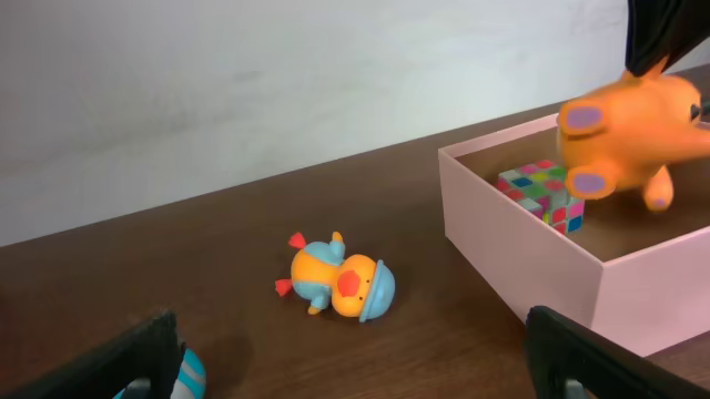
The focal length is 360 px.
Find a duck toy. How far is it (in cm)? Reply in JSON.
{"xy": [348, 283], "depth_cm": 29.2}
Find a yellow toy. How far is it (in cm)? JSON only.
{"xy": [632, 132], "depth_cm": 20.2}
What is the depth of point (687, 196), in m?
0.32
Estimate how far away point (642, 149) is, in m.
0.20
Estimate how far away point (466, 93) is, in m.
0.62
